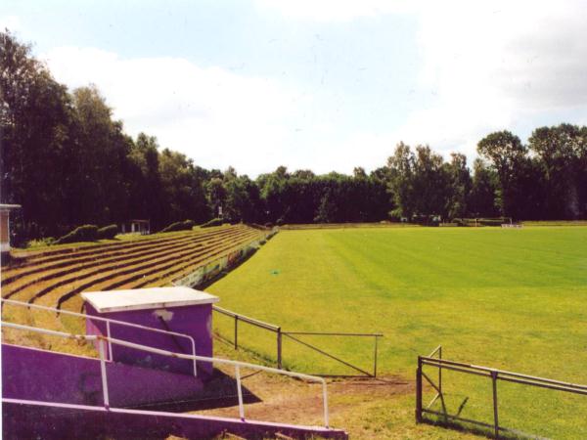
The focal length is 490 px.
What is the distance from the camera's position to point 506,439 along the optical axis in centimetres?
838

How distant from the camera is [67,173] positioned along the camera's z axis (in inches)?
1822

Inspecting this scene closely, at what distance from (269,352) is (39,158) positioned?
33.2m

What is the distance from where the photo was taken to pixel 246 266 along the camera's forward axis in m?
36.6

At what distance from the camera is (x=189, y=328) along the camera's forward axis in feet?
34.2

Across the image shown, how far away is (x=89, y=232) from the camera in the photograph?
30.7 m

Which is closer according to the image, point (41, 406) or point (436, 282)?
point (41, 406)

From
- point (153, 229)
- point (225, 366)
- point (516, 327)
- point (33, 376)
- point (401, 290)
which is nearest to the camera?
point (33, 376)

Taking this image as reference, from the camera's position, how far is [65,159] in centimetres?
4525

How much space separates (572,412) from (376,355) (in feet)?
15.2

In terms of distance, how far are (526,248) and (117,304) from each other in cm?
4173

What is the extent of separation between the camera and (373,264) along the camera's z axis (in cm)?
3512

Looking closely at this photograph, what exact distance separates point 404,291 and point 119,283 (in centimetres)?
1374

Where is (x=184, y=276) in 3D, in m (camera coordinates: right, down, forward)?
(-5.95, 3.07, 26.66)

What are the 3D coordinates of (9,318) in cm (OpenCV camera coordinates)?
(-633, 219, 1089)

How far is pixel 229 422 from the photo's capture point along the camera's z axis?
6141mm

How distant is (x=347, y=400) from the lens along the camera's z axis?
1044 cm

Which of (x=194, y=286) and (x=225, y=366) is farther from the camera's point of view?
(x=194, y=286)

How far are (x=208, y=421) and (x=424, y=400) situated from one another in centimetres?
620

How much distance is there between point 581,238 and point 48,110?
2174 inches

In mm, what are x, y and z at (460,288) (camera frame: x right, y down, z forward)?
(8617, 3563, 25250)

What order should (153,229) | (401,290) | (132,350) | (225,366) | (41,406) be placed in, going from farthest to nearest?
(153,229) → (401,290) → (225,366) → (132,350) → (41,406)

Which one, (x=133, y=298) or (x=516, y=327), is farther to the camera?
(x=516, y=327)
